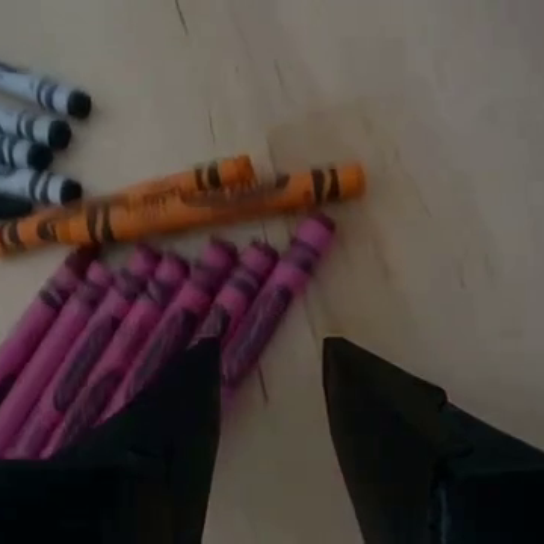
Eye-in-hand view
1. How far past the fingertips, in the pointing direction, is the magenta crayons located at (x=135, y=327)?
0.8 in
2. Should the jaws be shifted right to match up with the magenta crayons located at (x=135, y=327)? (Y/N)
N
